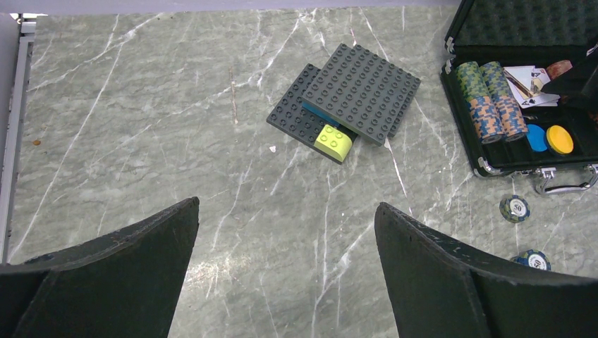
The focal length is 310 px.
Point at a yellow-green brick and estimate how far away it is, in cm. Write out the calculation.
Location: (333, 142)
Edge pixels: (319, 134), (348, 151)
Apparent size = √((348 - 319)² + (151 - 134)²) = 34 px
Physical size ≈ 4.8 cm
Distance from the camera = focal length · physical size / apparent size = 310 · 4.8 / 34 = 43.8 cm
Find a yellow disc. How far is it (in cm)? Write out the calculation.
Location: (559, 139)
Edge pixels: (548, 128), (571, 151)
Apparent size = √((571 - 548)² + (151 - 128)²) = 33 px
Physical size ≈ 5.1 cm
Distance from the camera = focal length · physical size / apparent size = 310 · 5.1 / 33 = 47.9 cm
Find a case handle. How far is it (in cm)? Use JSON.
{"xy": [546, 172], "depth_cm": 45.6}
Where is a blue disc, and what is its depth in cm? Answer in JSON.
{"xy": [537, 134], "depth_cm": 50.3}
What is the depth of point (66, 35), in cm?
46.1
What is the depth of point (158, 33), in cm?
48.6
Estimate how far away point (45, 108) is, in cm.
41.6
